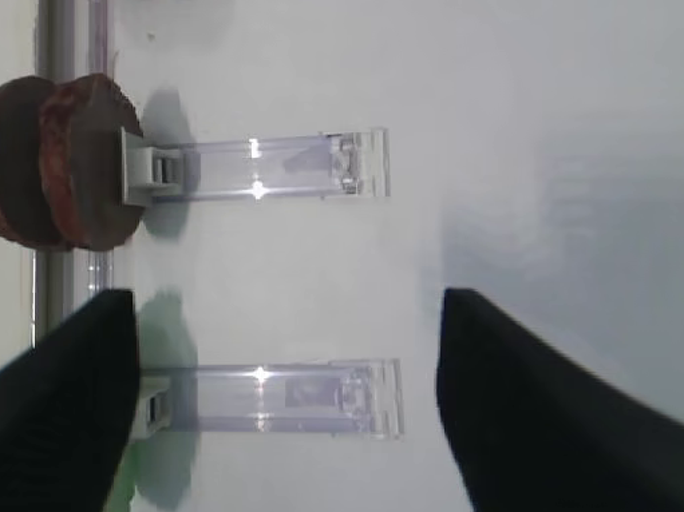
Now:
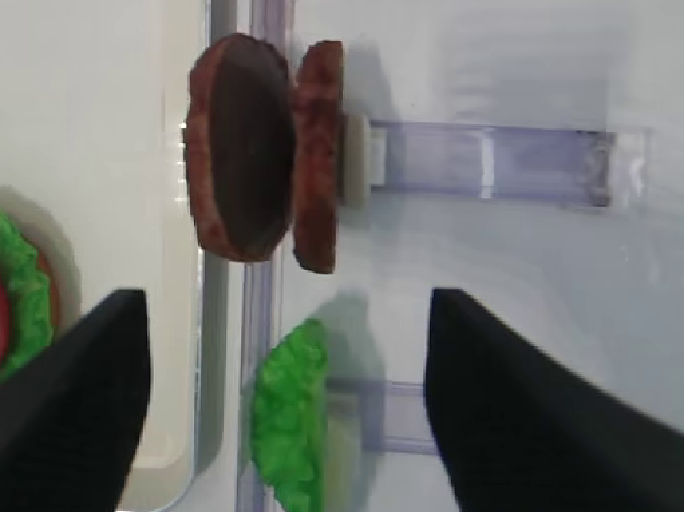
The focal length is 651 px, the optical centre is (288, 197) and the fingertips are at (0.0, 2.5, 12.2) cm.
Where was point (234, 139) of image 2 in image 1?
[16, 149]
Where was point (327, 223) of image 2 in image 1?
[68, 197]
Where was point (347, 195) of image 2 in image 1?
[122, 195]
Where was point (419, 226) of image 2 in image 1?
[215, 228]
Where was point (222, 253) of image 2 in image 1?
[7, 233]
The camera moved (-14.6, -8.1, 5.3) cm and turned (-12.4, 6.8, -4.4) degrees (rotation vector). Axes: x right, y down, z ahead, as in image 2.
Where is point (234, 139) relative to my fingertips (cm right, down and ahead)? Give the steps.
In image 1: (16, 149)
Lens distortion: small
With the camera's turn undone = (16, 149) rotated by (12.4, -6.8, 4.4) degrees = (-85, -32)
Parallax in x = -85 - 234 = -319 px
Pixels from centre = -85 - 288 = -373 px
Depth = (focal length · move right - pixels from centre · move ahead) / parallax = (651 · (-14.6) - (-373) · 5.3) / (-319) = (-9504.6 - (-1976.9)) / (-319) = -7527.7 / (-319) = 23.6 cm
Right of the camera = (x - centre x) · depth / focal length = (234 - 288) · 23.6 / 651 = -2.0 cm
Down from the camera = (y - centre y) · depth / focal length = (139 - 197) · 23.6 / 651 = -2.1 cm
Offset = (right, down, depth) - fingertips = (-2.0, -2.1, 23.6) - (0.0, 2.5, 12.2) = (-2.0, -4.6, 11.4) cm
Between the fingers? no
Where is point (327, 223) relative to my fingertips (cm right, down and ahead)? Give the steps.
In image 1: (68, 197)
Lens distortion: small
With the camera's turn undone = (68, 197) rotated by (12.4, -6.8, 4.4) degrees = (-23, 29)
Parallax in x = -23 - 327 = -350 px
Pixels from centre = -23 - 288 = -311 px
Depth = (focal length · move right - pixels from centre · move ahead) / parallax = (651 · (-14.6) - (-311) · 5.3) / (-350) = (-9504.6 - (-1648.3)) / (-350) = -7856.3 / (-350) = 22.4 cm
Right of the camera = (x - centre x) · depth / focal length = (327 - 288) · 22.4 / 651 = 1.3 cm
Down from the camera = (y - centre y) · depth / focal length = (223 - 197) · 22.4 / 651 = 0.9 cm
Offset = (right, down, depth) - fingertips = (1.3, 0.9, 22.4) - (0.0, 2.5, 12.2) = (1.3, -1.6, 10.2) cm
Between the fingers? no
